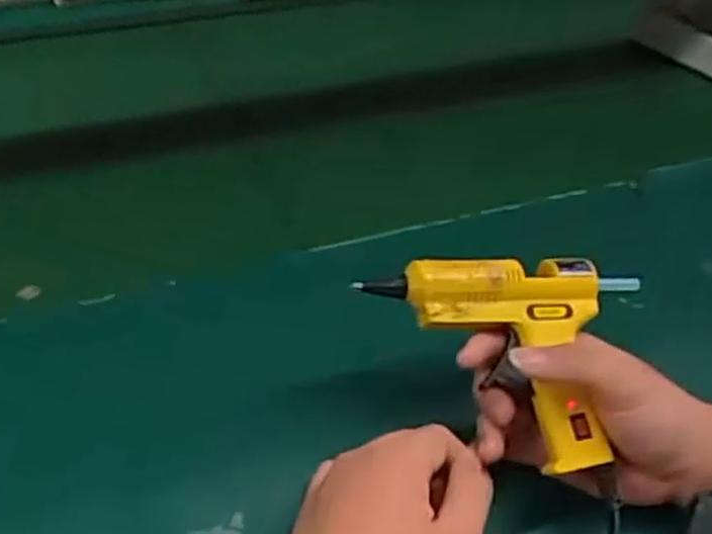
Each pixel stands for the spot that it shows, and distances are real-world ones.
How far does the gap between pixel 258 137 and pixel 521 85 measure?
0.285 meters

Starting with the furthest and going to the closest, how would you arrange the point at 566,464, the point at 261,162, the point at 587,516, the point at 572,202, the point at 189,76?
the point at 189,76 → the point at 261,162 → the point at 572,202 → the point at 587,516 → the point at 566,464

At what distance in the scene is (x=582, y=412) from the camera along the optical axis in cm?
46.3

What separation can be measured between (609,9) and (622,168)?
317 millimetres

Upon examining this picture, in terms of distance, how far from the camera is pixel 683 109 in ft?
2.977

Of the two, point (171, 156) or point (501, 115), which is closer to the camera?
point (171, 156)

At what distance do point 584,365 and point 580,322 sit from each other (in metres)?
0.052

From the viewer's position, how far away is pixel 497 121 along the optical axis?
0.866 metres

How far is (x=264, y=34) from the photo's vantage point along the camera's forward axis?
928 mm

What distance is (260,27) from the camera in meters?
0.919

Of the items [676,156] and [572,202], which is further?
[676,156]

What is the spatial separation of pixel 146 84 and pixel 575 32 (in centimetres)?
59.3

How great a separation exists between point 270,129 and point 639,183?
0.342m

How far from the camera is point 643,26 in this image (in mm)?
893

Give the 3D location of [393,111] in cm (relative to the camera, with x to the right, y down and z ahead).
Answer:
(3.8, -15.6, 81.6)

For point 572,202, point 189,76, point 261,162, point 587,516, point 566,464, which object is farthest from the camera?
point 189,76

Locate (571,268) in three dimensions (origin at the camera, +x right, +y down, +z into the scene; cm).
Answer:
(12.9, 0.1, 49.0)

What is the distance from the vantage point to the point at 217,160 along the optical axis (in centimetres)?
78.0

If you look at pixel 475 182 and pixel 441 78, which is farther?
pixel 475 182

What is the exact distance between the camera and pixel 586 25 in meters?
1.130

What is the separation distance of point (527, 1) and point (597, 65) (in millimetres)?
220

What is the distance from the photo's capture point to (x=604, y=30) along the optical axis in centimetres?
115.6

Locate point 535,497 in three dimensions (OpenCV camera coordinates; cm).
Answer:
(11.1, 14.2, 50.6)
